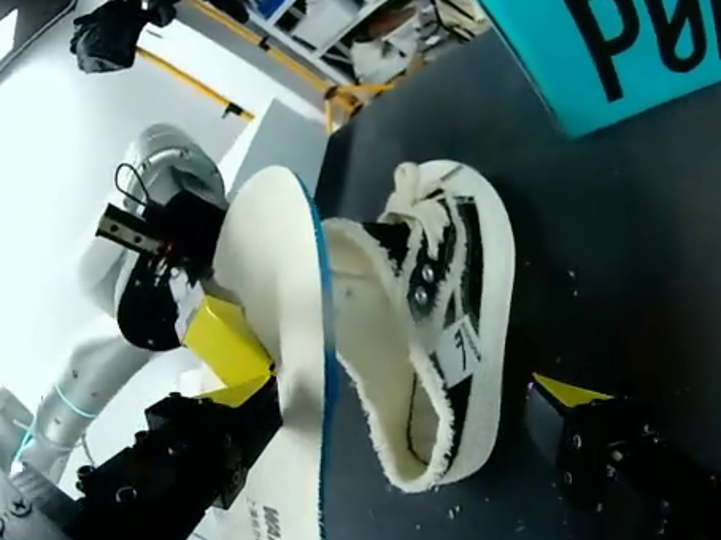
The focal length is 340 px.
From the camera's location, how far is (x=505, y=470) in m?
0.179

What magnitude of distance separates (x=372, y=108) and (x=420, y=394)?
0.480 metres

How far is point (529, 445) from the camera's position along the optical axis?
0.175 metres

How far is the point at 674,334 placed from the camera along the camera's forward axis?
0.420 ft

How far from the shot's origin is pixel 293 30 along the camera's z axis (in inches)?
70.49

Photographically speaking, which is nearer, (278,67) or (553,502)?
(553,502)

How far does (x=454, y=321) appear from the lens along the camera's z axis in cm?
19.2

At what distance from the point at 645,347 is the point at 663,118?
182 millimetres

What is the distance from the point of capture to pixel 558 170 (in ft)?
0.753

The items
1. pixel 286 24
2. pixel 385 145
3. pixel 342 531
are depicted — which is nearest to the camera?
pixel 342 531

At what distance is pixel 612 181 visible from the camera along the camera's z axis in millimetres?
189

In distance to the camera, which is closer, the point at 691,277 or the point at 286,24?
the point at 691,277

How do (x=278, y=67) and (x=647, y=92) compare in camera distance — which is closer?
(x=647, y=92)

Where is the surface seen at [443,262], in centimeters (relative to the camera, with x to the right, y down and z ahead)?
(5.2, -0.4, 20.5)

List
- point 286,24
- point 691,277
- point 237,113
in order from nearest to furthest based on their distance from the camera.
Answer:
point 691,277 → point 237,113 → point 286,24

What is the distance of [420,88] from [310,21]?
1.845m

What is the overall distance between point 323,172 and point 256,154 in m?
0.131

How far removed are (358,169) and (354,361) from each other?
1.085 ft

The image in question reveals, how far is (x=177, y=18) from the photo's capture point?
140.8cm

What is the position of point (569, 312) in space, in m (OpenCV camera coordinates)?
(0.137, 0.029, 0.189)

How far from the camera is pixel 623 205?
178 mm

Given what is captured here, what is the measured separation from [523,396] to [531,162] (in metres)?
0.194

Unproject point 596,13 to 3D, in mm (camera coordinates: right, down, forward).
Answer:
(140, -162, 122)
